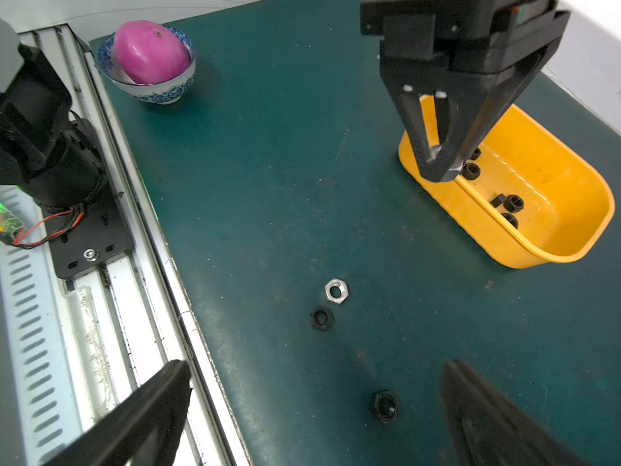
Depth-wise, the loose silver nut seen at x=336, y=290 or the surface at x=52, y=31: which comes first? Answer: loose silver nut seen at x=336, y=290
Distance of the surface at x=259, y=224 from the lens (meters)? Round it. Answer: 0.32
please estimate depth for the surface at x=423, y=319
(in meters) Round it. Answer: 0.30
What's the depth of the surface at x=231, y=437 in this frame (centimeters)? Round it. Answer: 24
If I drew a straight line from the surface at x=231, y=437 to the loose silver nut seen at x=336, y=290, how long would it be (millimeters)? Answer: 161
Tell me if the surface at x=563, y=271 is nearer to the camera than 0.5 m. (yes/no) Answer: Yes.
